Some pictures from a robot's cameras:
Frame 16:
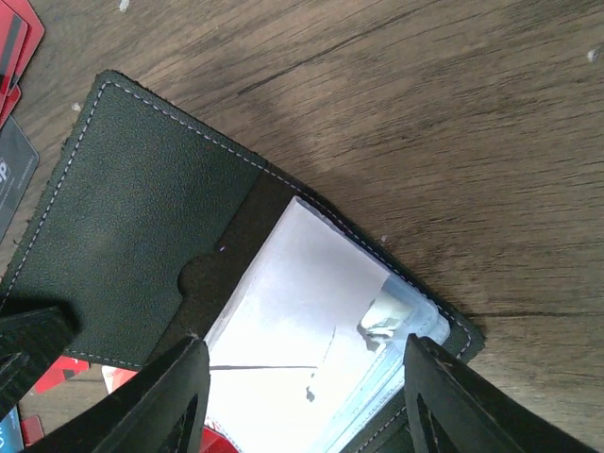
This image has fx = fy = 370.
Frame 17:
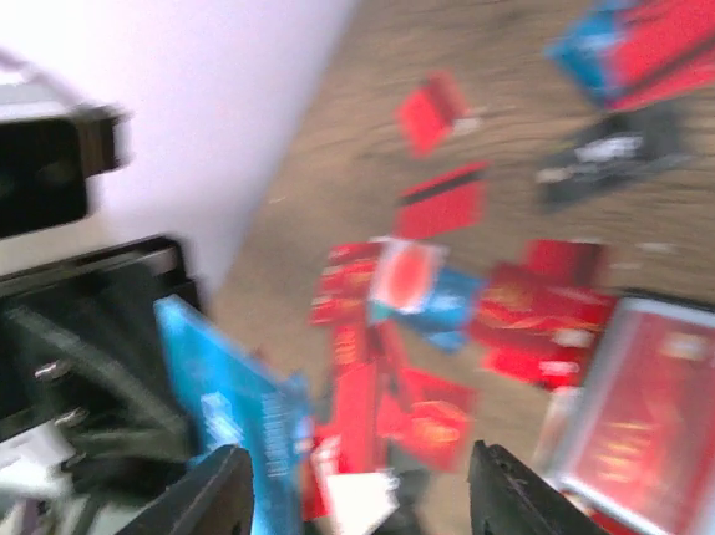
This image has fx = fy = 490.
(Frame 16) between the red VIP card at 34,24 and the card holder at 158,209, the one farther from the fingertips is the red VIP card.
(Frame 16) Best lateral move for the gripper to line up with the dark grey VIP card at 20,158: left.
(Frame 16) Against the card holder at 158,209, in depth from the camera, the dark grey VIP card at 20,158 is farther.
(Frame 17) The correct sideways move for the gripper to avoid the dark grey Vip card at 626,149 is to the left.
